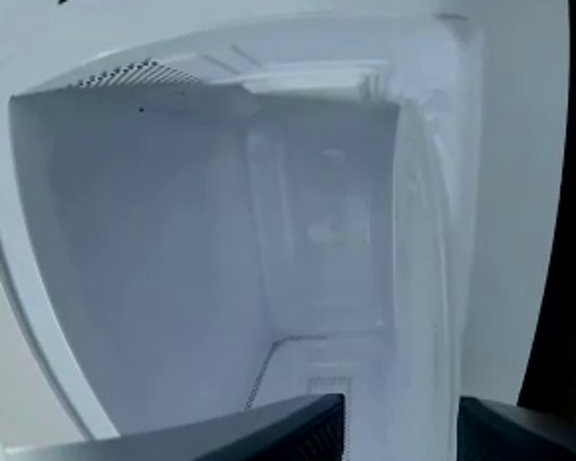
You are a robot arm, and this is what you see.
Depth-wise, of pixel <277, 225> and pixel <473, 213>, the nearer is pixel <473, 213>.
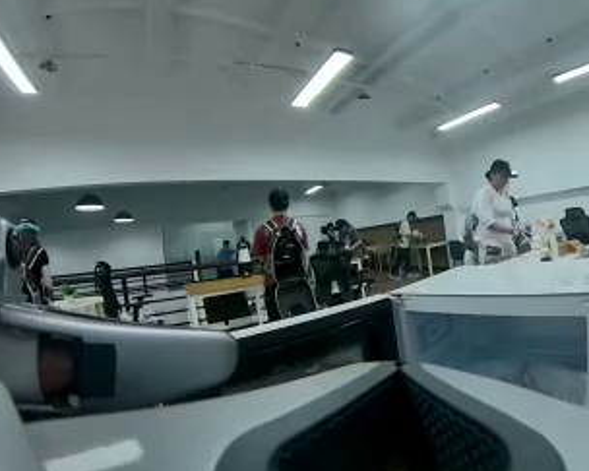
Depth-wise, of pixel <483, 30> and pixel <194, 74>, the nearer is pixel <483, 30>.
